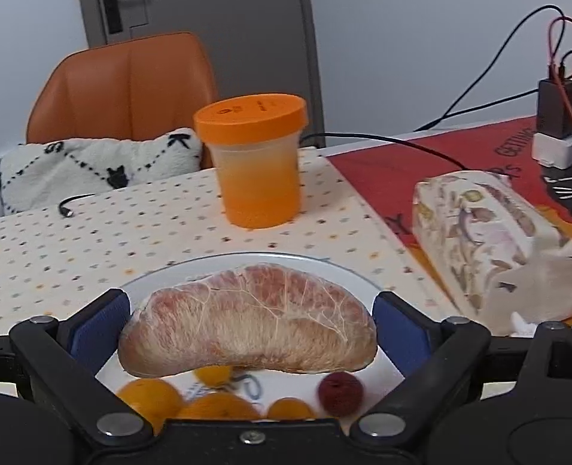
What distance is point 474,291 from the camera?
247 mm

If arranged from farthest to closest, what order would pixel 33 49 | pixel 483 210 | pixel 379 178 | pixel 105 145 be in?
pixel 33 49 → pixel 105 145 → pixel 379 178 → pixel 483 210

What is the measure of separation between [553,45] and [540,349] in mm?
773

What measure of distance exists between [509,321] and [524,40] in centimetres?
68.8

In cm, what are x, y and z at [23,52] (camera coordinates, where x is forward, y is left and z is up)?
(134.4, 96.5, 64.6)

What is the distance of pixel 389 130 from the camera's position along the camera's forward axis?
1.317 meters

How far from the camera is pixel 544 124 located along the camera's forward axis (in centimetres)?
45.2

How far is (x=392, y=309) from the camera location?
0.120m

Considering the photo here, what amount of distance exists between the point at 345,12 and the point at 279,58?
38.2 cm

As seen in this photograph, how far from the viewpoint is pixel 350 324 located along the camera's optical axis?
0.123 m

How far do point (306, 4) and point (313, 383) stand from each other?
1660 mm

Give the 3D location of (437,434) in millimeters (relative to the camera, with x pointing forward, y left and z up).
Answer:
(57, -22, -29)

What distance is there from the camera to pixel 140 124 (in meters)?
0.902

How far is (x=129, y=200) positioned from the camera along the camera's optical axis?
489 mm

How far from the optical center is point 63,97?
865mm

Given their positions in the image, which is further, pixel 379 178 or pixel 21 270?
pixel 379 178

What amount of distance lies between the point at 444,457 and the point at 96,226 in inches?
17.65

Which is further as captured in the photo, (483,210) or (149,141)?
(149,141)

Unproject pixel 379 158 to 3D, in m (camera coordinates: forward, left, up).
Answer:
(0.511, -0.109, 0.085)

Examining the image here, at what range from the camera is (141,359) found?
0.116m

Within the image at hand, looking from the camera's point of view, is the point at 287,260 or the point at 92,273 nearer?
the point at 287,260

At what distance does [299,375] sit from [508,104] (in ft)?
2.538

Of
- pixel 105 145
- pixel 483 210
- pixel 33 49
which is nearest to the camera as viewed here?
pixel 483 210
